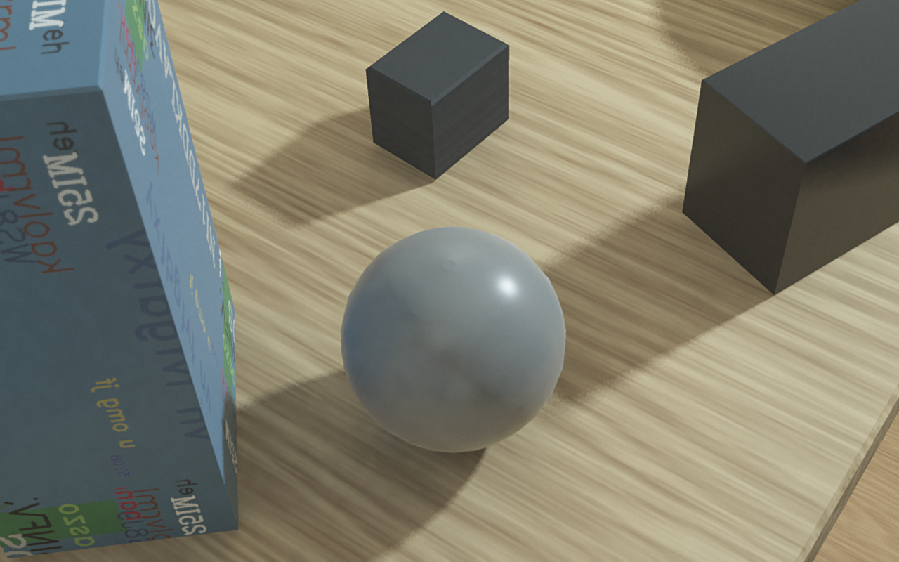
**What distance separates pixel (x=31, y=192) from the camera?
A) 27.3 centimeters
B) 12.7 centimeters
C) 5.9 centimeters
D) 2.7 centimeters**
A)

**what depth is pixel (x=14, y=237) at
A) 28.3 centimeters
B) 45.4 centimeters
C) 117.2 centimeters
D) 73.0 centimeters**
A)

**Checking: how far is the ball at pixel (x=453, y=339) from my camera right now?
A) 35.4 centimeters
B) 106.3 centimeters
C) 61.3 centimeters**
A)

**Depth of the block at pixel (x=439, y=93) from the viewer?
A) 45.2 centimeters
B) 64.7 centimeters
C) 92.7 centimeters**
A)

**Depth estimate for pixel (x=489, y=25), please.
A) 53.5 centimeters
B) 31.2 centimeters**
A)

**What's the range from the camera to pixel (x=142, y=381)?
A) 3.7 centimeters
B) 15.8 centimeters
C) 32.6 centimeters
D) 7.6 centimeters**
C)

